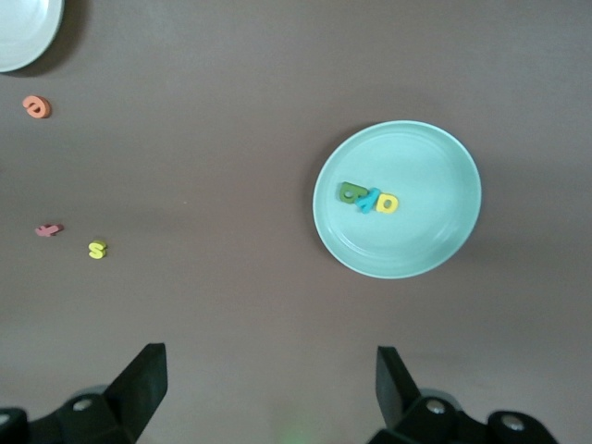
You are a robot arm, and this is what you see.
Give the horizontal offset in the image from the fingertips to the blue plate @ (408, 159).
right: 14.5 cm
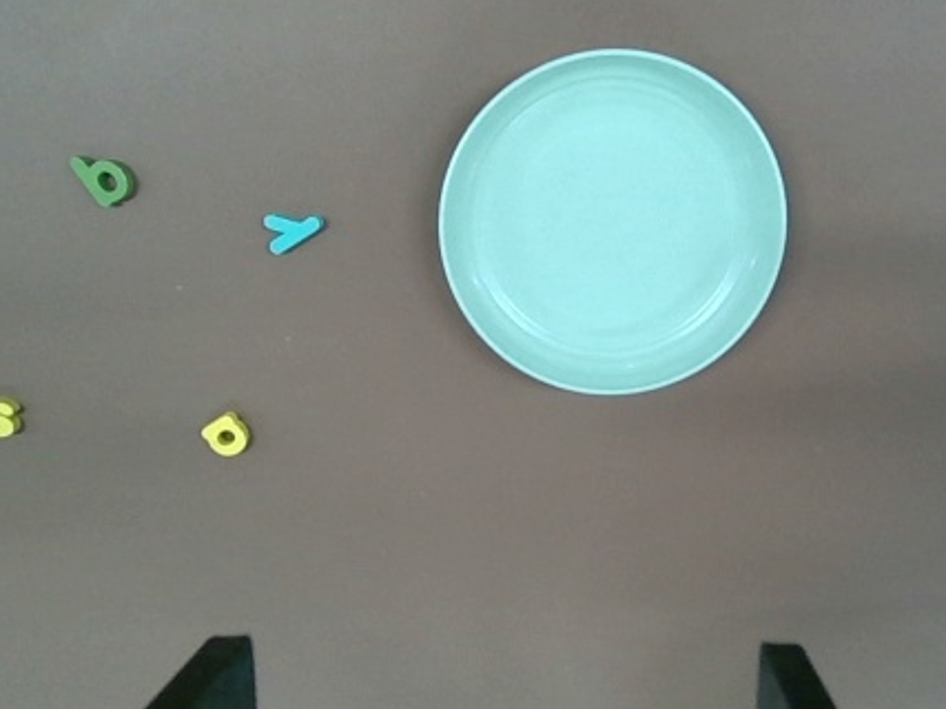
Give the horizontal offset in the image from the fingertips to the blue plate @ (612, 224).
right: 3.9 cm
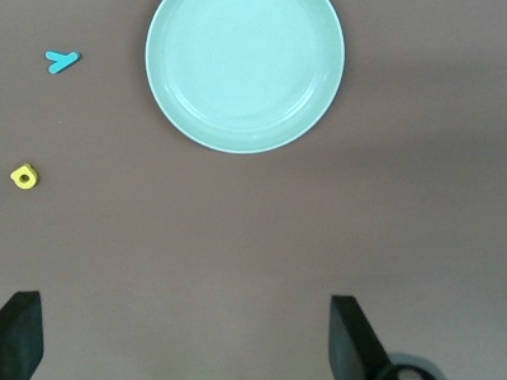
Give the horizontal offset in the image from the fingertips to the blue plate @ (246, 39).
right: 3.9 cm
